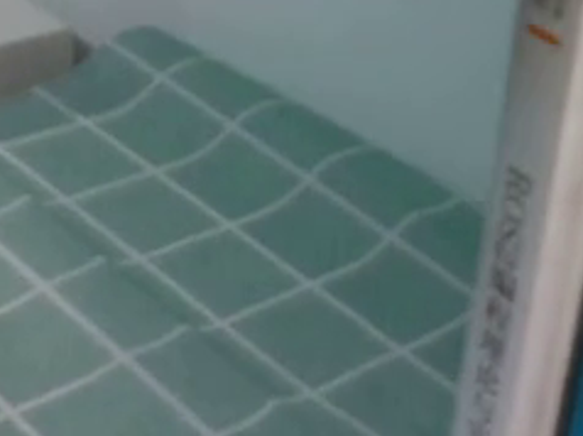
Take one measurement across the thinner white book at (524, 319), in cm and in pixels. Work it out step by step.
Actual size: about 1.7 cm
Endpoints: (473, 311), (579, 328)
Apparent size = sqrt((579 - 473)^2 + (328 - 311)^2) = 107 px
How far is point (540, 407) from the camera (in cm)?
23.2
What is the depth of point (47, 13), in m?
0.763
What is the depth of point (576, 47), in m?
0.196
